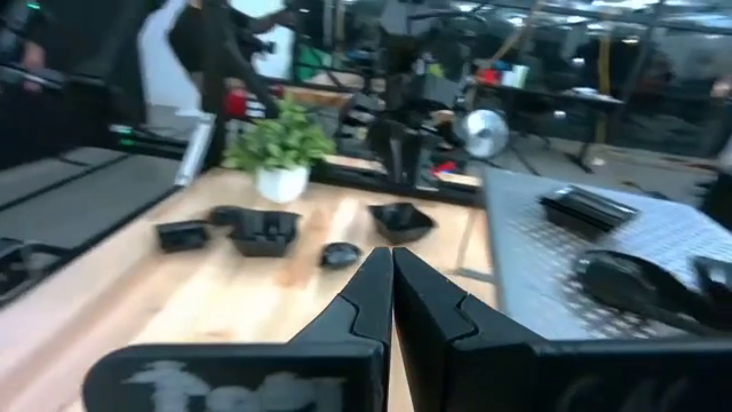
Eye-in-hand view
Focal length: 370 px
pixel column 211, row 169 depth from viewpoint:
73.6 cm
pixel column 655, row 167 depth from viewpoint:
411.1 cm
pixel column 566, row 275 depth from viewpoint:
24.6 cm
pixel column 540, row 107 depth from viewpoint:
404.4 cm
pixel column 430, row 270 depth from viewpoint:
8.8 cm
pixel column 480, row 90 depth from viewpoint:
374.2 cm
